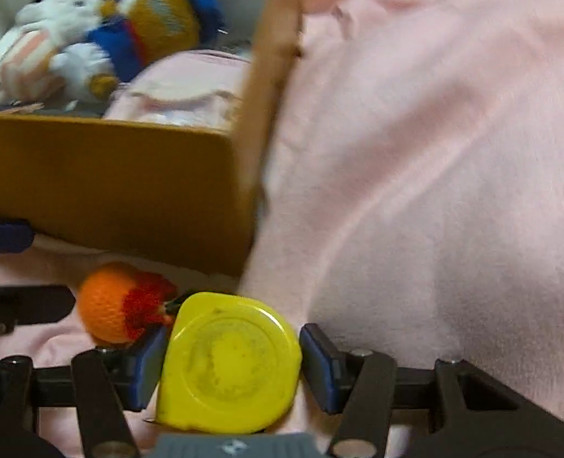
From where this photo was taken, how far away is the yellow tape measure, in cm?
approx. 12.2 centimeters
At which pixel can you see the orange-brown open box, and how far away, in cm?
[78, 174], 16.4 centimeters
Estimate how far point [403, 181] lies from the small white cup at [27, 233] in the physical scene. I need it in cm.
no small white cup in this image
